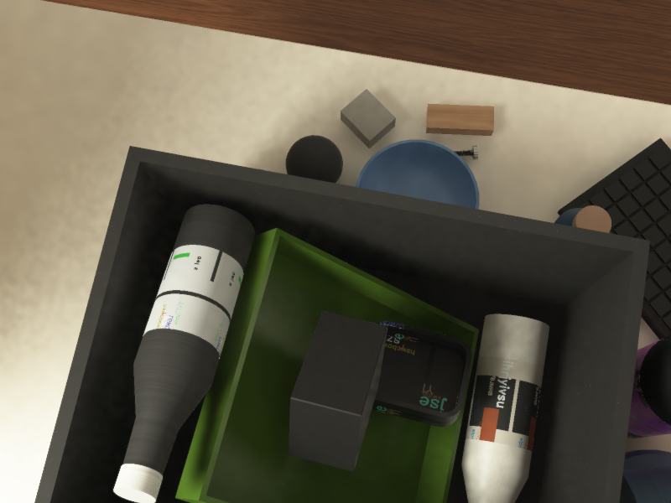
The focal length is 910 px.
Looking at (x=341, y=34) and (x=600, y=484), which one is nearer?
(x=600, y=484)

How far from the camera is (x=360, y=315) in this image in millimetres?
810

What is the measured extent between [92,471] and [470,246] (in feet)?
1.163

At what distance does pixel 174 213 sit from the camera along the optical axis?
0.830m

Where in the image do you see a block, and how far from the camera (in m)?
[367, 118], 0.911 m

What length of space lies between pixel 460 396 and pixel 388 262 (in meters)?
0.154

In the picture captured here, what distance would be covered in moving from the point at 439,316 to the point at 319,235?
131mm

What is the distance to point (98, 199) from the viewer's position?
919 mm

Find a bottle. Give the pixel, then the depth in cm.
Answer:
(183, 339), 66.0 cm

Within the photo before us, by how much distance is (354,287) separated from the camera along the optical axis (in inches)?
31.69

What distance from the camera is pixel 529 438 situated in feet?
2.637

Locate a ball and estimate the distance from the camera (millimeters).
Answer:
(314,159), 866 millimeters

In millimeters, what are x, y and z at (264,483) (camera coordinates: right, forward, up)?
(-57, 725, -185)

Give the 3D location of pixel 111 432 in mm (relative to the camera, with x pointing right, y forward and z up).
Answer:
(-187, 759, -151)

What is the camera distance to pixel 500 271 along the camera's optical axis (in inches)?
31.59

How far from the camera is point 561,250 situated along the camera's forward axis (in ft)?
2.308

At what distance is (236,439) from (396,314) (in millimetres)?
200

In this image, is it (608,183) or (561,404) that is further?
(608,183)

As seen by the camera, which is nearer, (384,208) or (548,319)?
(384,208)

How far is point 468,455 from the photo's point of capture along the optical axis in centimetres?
80.6
